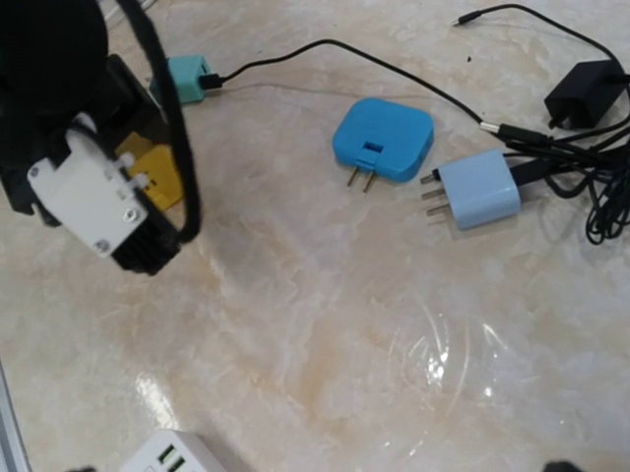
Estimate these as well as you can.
<question>If I drag the white power strip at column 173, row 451 straight toward the teal charger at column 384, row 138, which way does it move in the image, right or left? Return JSON.</question>
<answer>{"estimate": "right"}</answer>
<question>Rebuilding this photo as paper cutout layers, should the white power strip be placed in front of the teal block-shaped plug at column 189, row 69? Return JSON.</question>
<answer>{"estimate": "yes"}</answer>
<question>Between saying the white power strip is on the photo's right and saying it is on the photo's left, which is the mistake, the first or the second? Return JSON.</question>
<answer>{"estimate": "the first"}</answer>
<question>Which direction, left or right, is a sideways-moving arm going if it passes over the teal charger before the teal block-shaped plug? Return JSON.</question>
<answer>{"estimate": "left"}</answer>
